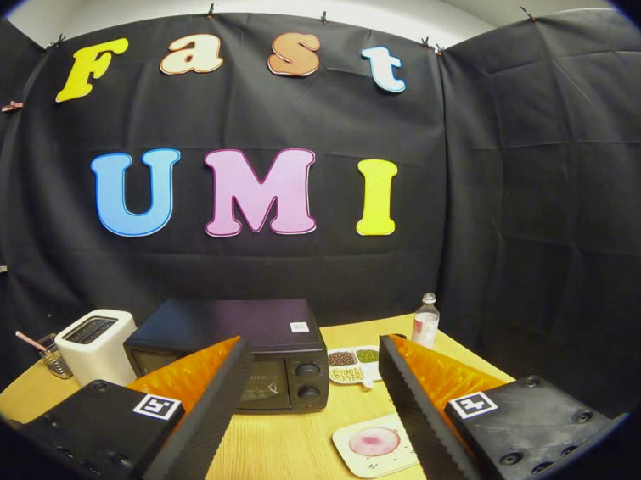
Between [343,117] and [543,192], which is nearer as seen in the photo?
[543,192]

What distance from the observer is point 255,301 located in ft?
1.890

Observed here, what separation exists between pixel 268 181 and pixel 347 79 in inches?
23.13

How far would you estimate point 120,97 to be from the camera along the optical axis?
66.1 cm

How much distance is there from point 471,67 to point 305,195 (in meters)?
1.050

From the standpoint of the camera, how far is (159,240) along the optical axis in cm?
78.3

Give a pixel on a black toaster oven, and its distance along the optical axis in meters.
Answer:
(250,324), 0.461 meters

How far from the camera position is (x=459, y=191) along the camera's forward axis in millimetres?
1067

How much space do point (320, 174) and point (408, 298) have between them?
2.228ft

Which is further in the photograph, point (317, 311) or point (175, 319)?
point (317, 311)

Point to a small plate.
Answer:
[374, 443]

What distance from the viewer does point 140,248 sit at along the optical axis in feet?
2.506

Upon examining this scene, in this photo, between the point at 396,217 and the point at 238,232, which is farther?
the point at 396,217

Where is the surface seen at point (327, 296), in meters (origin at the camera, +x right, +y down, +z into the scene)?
(0.025, 0.232, 0.977)

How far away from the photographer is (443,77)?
1.058 m

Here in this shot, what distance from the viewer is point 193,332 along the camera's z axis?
41.5 cm

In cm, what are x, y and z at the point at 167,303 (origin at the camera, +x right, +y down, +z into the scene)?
(-33.7, 16.5, 53.8)

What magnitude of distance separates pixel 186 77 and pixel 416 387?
109.0 cm

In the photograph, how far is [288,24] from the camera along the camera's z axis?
816 millimetres
